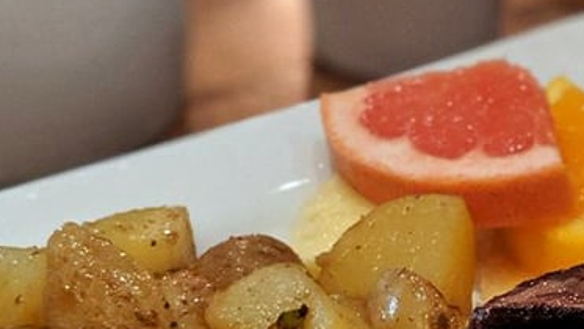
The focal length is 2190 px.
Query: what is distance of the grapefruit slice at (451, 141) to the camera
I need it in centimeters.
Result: 49.2
